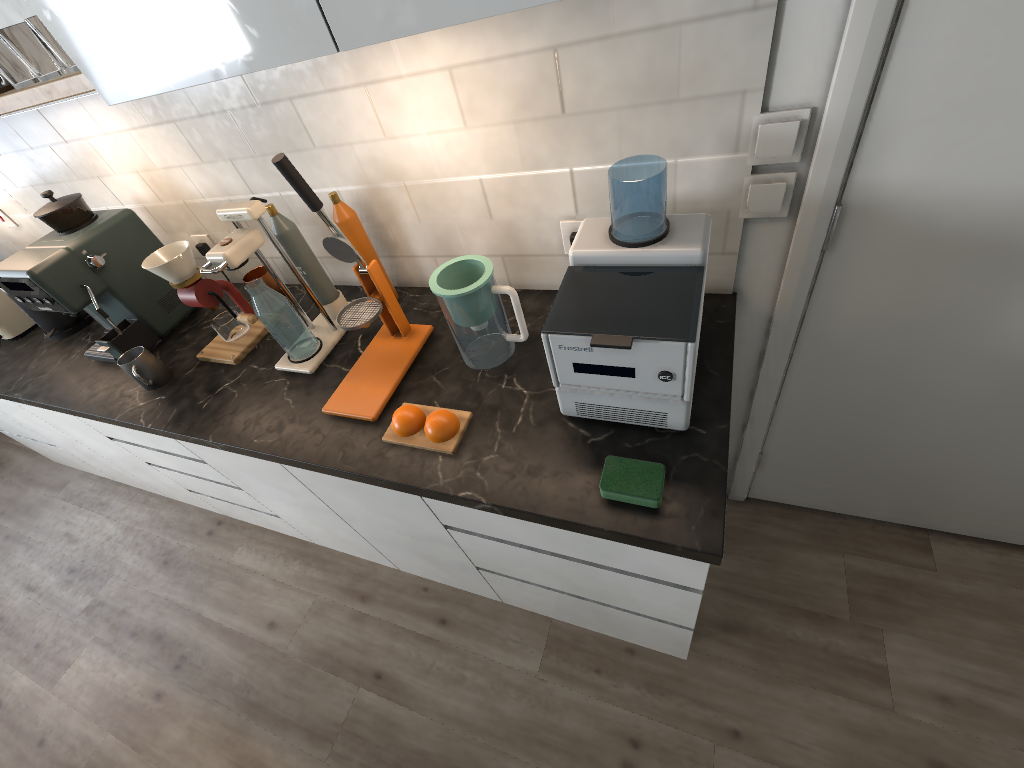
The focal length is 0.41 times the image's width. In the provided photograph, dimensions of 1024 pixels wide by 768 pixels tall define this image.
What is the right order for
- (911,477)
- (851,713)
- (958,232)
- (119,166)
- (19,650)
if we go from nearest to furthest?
(958,232), (851,713), (911,477), (119,166), (19,650)

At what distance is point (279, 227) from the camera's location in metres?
1.054

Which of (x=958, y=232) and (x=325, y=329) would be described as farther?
(x=325, y=329)

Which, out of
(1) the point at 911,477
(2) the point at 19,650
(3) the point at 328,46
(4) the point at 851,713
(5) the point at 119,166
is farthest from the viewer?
(2) the point at 19,650

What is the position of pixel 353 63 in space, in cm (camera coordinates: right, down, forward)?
(-30.9, -62.5, 87.6)

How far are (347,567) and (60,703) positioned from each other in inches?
44.26

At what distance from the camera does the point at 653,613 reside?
1008 millimetres

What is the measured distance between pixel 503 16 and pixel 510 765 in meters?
1.735

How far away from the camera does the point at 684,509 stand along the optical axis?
2.281ft

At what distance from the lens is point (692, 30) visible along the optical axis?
0.675m

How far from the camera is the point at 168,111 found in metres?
1.113

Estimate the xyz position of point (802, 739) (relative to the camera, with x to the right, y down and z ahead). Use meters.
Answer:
(0.741, 0.906, 1.147)

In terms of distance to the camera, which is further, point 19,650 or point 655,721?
point 19,650

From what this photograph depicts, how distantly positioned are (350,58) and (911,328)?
124.6 centimetres

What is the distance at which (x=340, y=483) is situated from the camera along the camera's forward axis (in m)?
1.039

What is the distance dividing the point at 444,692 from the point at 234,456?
953 millimetres

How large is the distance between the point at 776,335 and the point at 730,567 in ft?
2.711

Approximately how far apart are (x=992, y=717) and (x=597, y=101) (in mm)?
1688

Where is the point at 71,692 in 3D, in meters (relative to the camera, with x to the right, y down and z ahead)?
(-1.640, 1.149, 1.675)

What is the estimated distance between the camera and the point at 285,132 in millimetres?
1048

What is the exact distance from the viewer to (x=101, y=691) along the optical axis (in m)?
1.651

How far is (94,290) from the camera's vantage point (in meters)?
1.245

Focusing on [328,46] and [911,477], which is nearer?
[328,46]
